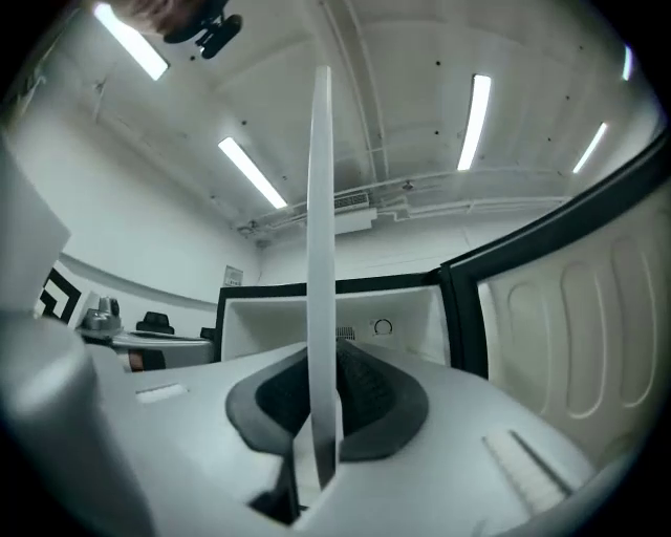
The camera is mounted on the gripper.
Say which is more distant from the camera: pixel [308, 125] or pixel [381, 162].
pixel [381, 162]

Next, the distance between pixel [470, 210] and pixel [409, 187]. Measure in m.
1.34 metres

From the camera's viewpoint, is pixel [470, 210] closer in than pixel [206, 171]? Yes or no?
no

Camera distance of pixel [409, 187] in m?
1.92 metres

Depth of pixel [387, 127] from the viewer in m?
1.72 metres

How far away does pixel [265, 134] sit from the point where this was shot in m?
1.64 metres

